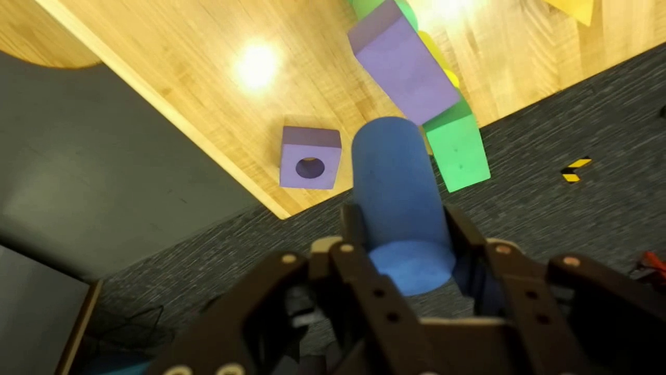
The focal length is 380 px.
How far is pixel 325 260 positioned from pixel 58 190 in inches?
83.69

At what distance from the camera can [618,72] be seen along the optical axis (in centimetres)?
178.6

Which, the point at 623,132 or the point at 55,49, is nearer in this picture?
the point at 55,49

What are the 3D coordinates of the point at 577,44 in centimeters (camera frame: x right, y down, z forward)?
(29.0, -17.0, 45.4)

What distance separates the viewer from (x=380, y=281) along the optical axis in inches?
3.96

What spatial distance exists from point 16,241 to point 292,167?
225.3cm

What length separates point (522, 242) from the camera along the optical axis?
2.78m

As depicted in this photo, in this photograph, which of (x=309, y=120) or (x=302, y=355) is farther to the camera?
(x=302, y=355)

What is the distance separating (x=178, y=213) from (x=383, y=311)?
6.876 feet

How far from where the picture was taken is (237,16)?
400 mm

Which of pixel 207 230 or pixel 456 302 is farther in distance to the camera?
pixel 456 302

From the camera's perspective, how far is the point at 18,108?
1493mm

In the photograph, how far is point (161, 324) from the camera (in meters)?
2.89

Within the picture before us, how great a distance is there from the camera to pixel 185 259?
2.37 m

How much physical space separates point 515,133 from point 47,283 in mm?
2669

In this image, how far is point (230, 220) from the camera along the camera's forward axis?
237.2 cm

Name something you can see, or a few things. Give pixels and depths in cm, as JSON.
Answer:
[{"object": "blue cylindrical block", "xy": [396, 172], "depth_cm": 16.8}]

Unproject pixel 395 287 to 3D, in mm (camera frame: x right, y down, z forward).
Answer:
(16, 25, 98)
